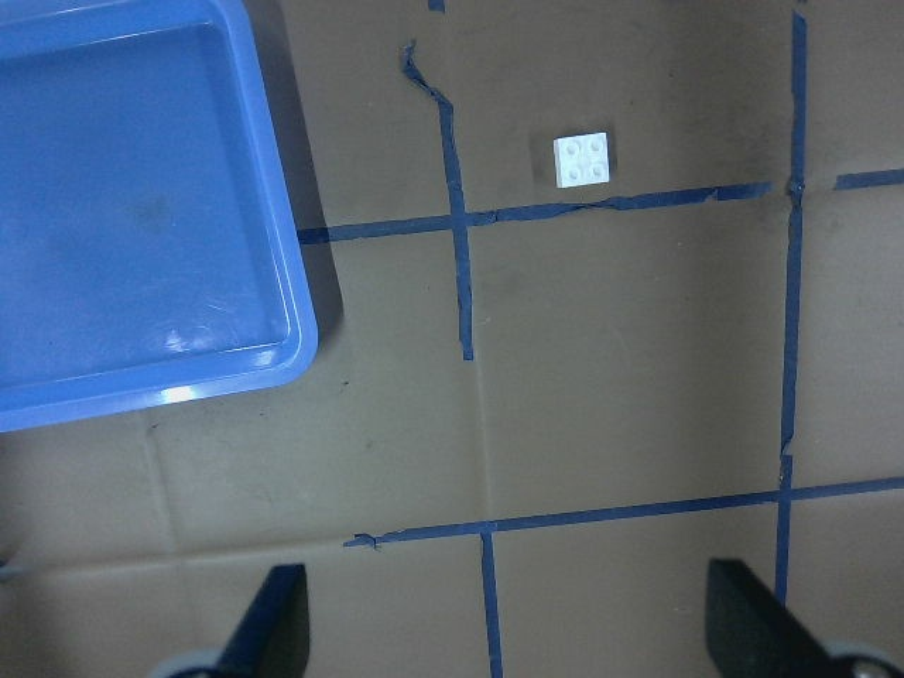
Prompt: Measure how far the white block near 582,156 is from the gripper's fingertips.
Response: 0.332 metres

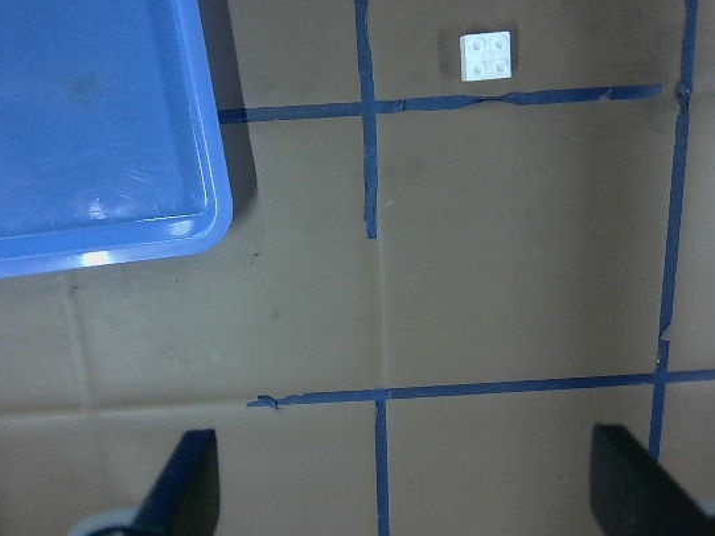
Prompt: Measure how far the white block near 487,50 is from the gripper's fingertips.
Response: 0.334 metres

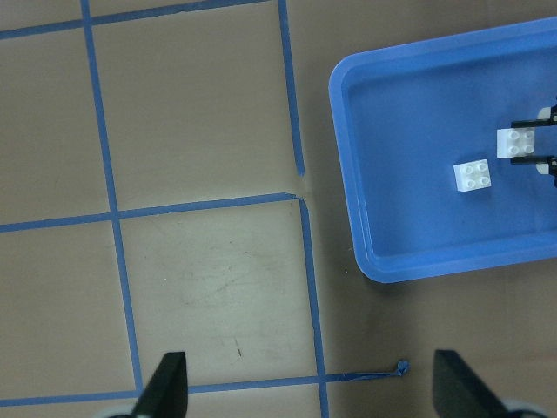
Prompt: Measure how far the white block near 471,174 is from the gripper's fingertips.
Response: 0.384 metres

